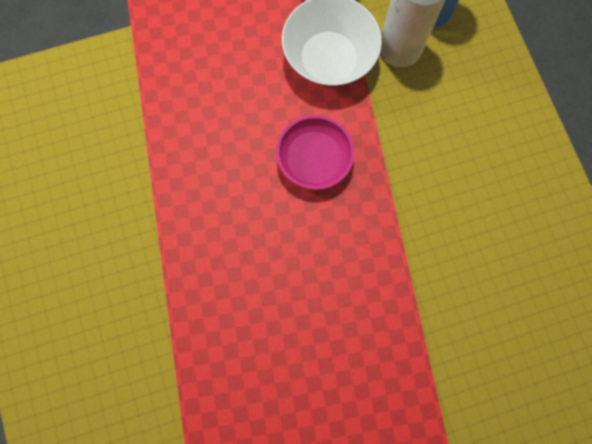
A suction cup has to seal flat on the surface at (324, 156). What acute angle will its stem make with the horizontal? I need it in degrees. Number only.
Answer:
90
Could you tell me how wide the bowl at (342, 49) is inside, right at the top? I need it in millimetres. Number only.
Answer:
110
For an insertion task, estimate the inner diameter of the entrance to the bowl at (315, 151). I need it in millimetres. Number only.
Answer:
80
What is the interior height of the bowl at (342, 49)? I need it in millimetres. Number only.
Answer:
39
